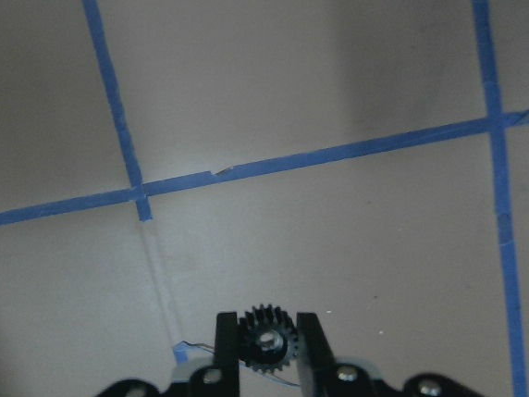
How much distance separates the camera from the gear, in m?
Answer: ~0.141 m.
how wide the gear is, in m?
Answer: ~0.018 m.
